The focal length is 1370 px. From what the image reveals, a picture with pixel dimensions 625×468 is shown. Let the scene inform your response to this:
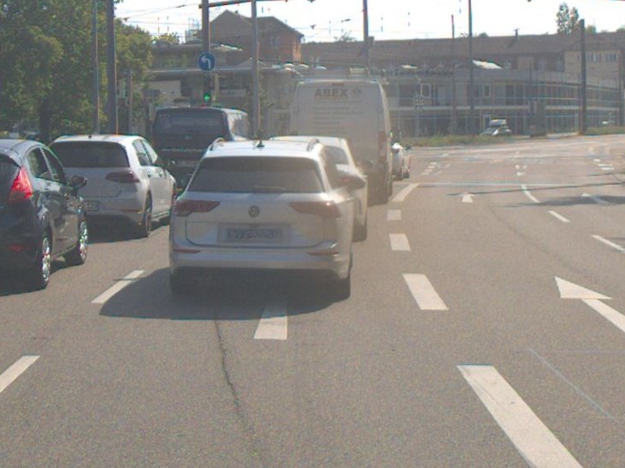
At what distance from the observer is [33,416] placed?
24.1 feet

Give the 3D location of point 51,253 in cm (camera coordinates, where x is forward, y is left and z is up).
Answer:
(1368, 264, -19)

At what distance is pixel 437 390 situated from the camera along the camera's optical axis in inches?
333

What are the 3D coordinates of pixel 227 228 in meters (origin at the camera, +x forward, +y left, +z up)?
(12.12, 0.76, 0.05)

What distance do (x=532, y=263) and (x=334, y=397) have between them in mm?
9043

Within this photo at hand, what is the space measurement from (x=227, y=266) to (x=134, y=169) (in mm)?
7452

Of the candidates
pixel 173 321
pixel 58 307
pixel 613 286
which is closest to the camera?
pixel 173 321

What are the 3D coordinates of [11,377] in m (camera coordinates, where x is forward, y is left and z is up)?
(8.56, 1.90, -0.86)

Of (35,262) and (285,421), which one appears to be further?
(35,262)

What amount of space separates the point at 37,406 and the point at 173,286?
19.4 feet

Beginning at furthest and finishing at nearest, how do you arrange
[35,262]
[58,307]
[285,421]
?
[35,262]
[58,307]
[285,421]

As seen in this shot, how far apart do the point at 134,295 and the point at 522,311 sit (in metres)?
3.53

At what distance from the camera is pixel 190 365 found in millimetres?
8981

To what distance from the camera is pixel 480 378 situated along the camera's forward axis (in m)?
8.79

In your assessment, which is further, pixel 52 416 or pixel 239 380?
pixel 239 380

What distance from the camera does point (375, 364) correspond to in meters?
9.13

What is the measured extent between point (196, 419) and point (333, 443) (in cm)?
80

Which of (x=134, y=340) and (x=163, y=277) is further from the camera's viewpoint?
(x=163, y=277)

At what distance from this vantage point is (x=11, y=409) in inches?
296

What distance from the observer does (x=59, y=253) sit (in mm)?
14055

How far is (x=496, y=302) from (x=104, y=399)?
574 cm

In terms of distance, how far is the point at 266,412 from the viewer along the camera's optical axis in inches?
301

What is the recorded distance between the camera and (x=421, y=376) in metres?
8.87
